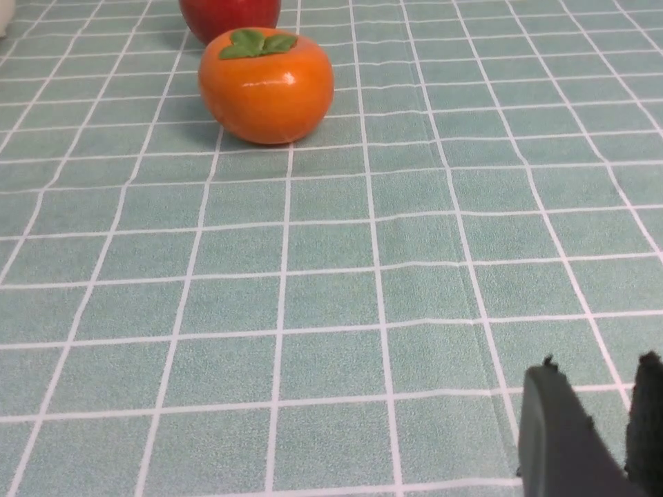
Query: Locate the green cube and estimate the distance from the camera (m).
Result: not visible
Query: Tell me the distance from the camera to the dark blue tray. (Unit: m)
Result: dark blue tray not visible
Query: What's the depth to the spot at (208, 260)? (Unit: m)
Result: 0.354 metres
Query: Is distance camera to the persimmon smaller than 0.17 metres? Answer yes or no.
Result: no
